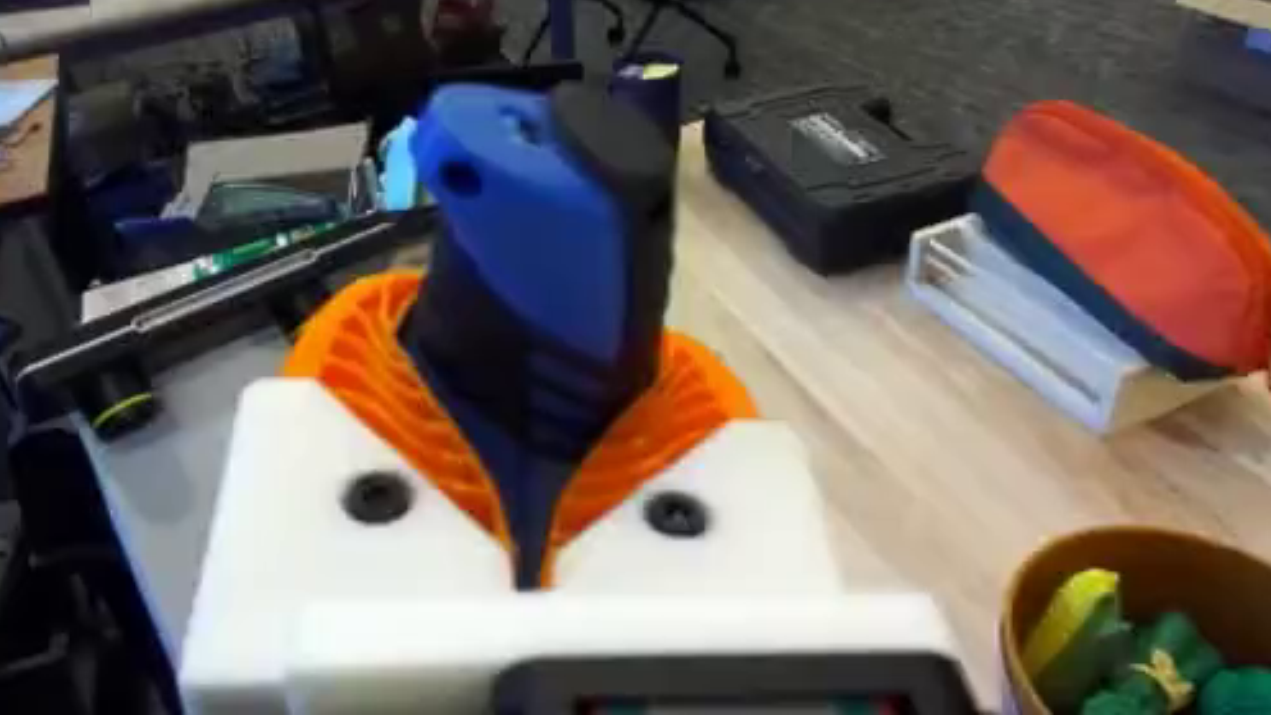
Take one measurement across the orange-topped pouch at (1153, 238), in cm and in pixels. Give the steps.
Actual span ≈ 10.3 cm
Edges: (1094, 314), (1203, 175)
Span in pixels = sqrt((1203 - 1094)^2 + (314 - 175)^2) = 177 px
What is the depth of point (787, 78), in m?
3.016
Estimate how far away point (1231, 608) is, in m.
0.413
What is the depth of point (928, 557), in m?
0.531
